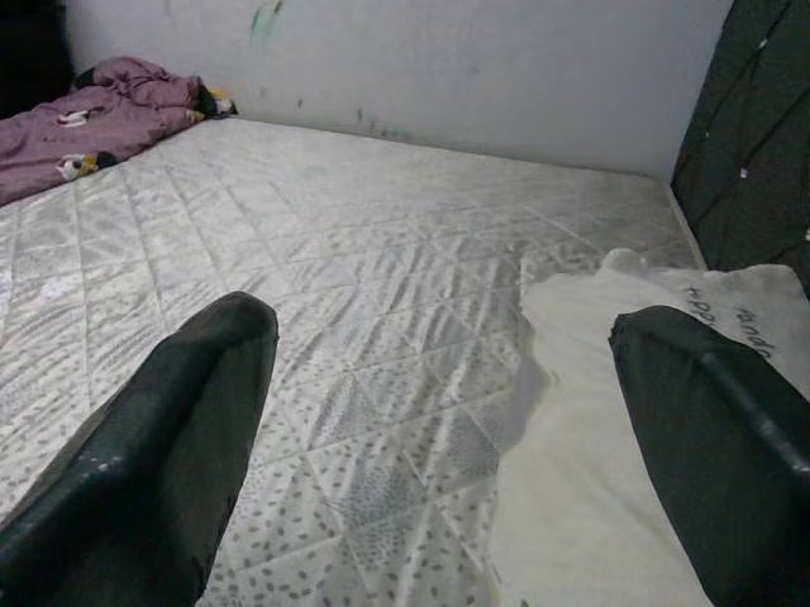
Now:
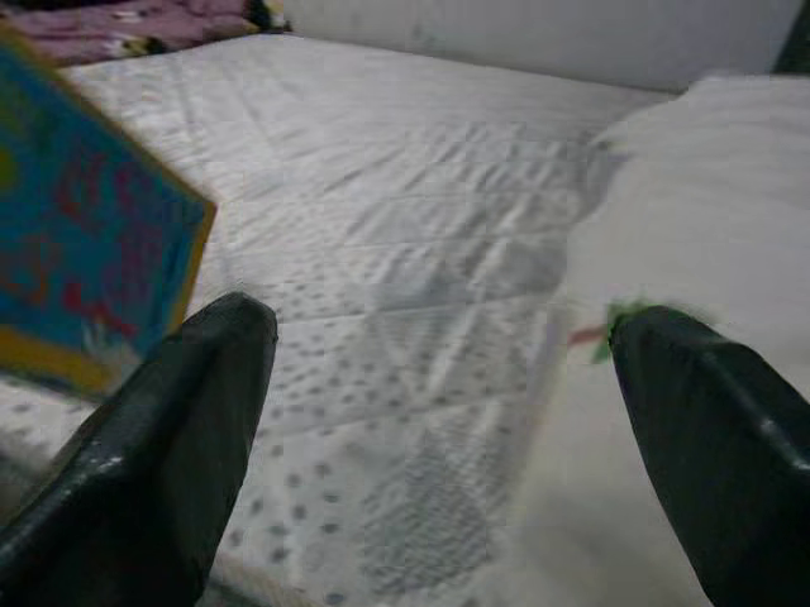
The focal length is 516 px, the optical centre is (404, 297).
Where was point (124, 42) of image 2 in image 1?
[74, 162]
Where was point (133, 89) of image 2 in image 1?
[93, 231]
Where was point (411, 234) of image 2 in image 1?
[371, 421]
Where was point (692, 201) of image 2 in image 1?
[582, 488]
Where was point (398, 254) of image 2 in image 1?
[360, 451]
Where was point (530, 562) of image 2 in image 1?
out of view
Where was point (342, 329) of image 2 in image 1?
[322, 557]
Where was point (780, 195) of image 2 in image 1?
[638, 503]
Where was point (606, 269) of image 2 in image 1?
[522, 555]
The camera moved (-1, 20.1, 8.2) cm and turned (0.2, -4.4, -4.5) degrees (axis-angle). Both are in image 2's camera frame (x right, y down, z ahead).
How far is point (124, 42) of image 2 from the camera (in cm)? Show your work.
Same point in image 1: (74, 162)
Lens distortion: small
Without the rotation = (74, 162) rotated by (-0.2, 4.4, 4.5) degrees = (138, 147)
Shift in y = 147 - 42 = 105 px
Pixels from centre = 147 - 297 = -150 px
Depth = (focal length * move down - pixels from centre * move ahead) / shift = (516 * 20.1 - (-150) * 8.2) / 105 = (10371.6 - (-1230)) / 105 = 11601.6 / 105 = 110.5 cm
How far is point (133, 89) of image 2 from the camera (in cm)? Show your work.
Same point in image 1: (93, 231)
Lens distortion: small
Without the rotation = (93, 231) rotated by (-0.2, 4.4, 4.5) degrees = (151, 214)
Shift in y = 214 - 89 = 125 px
Pixels from centre = 214 - 297 = -83 px
Depth = (focal length * move down - pixels from centre * move ahead) / shift = (516 * 20.1 - (-83) * 8.2) / 125 = (10371.6 - (-680.6)) / 125 = 11052.2 / 125 = 88.4 cm
